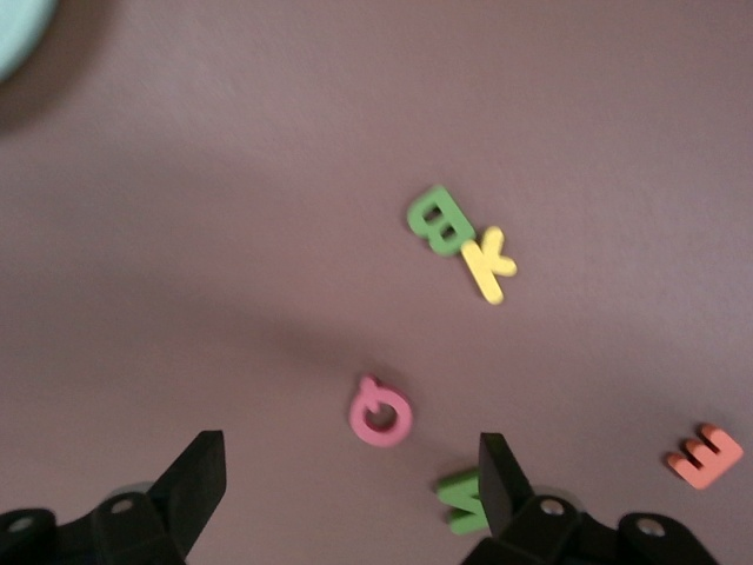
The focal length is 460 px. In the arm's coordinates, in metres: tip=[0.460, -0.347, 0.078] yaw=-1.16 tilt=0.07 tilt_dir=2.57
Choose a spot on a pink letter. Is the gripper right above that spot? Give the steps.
Pink letter: at (372, 394)
Where the gripper would land: (368, 387)
Offset right in the image ≈ 0.002 m
Offset up in the image ≈ -0.004 m
Image right, in the arm's axes = (cos(yaw), sin(yaw)) = (cos(-1.16), sin(-1.16)) = (0.399, -0.917)
Image up, in the arm's axes = (-sin(yaw), cos(yaw)) = (0.917, 0.399)
Move = offset right × image right + offset up × image up = 0.002 × (0.399, -0.917) + (-0.004) × (0.917, 0.399) = (-0.003, -0.003) m
New position = tip + move = (0.460, -0.347) + (-0.003, -0.003) = (0.457, -0.350) m
Length of the move = √((-0.003)² + (-0.003)²) = 0.004 m
Lined up (within 0.02 m)? 0.004 < 0.02, so yes
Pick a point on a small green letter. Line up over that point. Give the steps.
Small green letter: at (438, 220)
Where the gripper would land: (368, 387)
Offset right in the image ≈ 0.036 m
Offset up in the image ≈ 0.086 m
Image right, in the arm's axes = (cos(yaw), sin(yaw)) = (cos(-1.16), sin(-1.16)) = (0.399, -0.917)
Image up, in the arm's axes = (-sin(yaw), cos(yaw)) = (0.917, 0.399)
Move = offset right × image right + offset up × image up = 0.036 × (0.399, -0.917) + 0.086 × (0.917, 0.399) = (0.093, 0.001) m
New position = tip + move = (0.460, -0.347) + (0.093, 0.001) = (0.553, -0.346) m
Length of the move = √(0.093² + 0.001²) = 0.093 m
Lined up already (within 0.02 m)? 0.093 ≥ 0.02, so no
